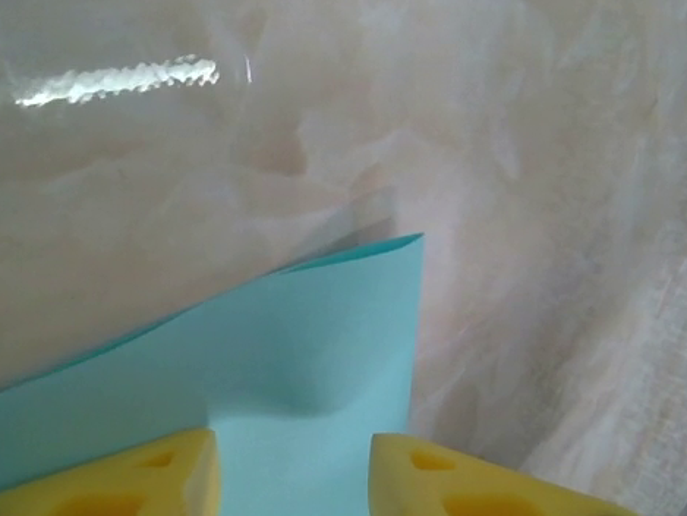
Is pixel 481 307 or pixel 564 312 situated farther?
pixel 564 312

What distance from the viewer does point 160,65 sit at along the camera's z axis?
0.068m

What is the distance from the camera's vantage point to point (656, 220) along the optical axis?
0.230m

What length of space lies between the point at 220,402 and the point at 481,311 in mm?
79

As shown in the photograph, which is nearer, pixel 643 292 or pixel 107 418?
pixel 107 418

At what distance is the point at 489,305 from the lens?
15.0 cm

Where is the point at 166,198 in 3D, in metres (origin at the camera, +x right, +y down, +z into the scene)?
(-0.023, -0.008, 0.074)

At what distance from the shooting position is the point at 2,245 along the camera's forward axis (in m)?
0.060

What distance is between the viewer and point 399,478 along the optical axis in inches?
2.98

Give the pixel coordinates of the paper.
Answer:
(267, 361)

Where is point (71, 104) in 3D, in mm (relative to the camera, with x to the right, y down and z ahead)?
(-30, -17, 61)

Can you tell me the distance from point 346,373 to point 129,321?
4.8 cm

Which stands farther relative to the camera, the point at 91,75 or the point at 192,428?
the point at 192,428

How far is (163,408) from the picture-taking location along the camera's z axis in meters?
0.083

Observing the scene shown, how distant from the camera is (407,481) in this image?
0.244 feet

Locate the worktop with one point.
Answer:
[122,186]

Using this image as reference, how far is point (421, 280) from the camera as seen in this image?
12.4cm

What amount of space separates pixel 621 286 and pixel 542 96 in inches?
4.34

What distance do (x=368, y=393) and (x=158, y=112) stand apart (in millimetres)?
73
